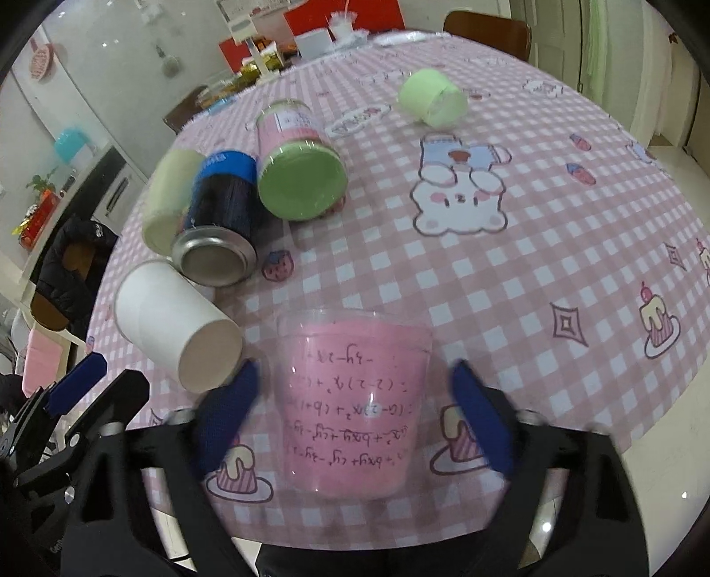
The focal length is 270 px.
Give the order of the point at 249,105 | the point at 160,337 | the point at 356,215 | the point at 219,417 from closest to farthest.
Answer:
the point at 219,417 < the point at 160,337 < the point at 356,215 < the point at 249,105

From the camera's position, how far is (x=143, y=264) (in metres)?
0.154

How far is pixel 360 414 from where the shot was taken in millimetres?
82

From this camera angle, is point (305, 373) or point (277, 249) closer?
point (305, 373)

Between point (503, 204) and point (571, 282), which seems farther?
point (503, 204)

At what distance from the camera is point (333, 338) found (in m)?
0.091

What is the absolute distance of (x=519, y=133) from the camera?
0.208m

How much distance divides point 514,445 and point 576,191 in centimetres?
20.9

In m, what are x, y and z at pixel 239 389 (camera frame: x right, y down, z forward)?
(-0.045, 0.039, 0.095)

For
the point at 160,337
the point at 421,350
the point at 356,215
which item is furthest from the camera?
the point at 356,215

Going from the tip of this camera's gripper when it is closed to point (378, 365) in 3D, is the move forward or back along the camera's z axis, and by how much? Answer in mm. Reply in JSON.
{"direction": "back", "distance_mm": 41}

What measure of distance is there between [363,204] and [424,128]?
12.6 cm

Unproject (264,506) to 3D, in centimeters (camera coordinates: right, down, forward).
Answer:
(-5.2, 12.7, 11.6)

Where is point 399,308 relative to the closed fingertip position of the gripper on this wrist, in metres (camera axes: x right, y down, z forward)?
(0.025, -0.025, 0.028)

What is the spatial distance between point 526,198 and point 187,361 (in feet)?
0.819

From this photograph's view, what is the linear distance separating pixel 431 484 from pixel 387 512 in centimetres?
2.7

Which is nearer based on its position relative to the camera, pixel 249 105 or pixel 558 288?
pixel 558 288

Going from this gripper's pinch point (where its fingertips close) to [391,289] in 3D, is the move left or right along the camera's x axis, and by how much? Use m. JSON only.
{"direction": "right", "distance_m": 0.021}

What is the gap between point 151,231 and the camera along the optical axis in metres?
0.201

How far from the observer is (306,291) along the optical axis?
181 millimetres

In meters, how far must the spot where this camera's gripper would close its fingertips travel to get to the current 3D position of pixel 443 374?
0.046

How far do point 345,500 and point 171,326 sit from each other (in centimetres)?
13.3

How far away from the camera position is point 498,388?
0.393 feet

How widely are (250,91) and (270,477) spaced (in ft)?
2.655

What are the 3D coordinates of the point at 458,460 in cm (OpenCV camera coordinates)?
(5.1, 8.5, 10.8)

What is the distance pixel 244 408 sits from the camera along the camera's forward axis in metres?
0.096

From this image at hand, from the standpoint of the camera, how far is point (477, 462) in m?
0.105
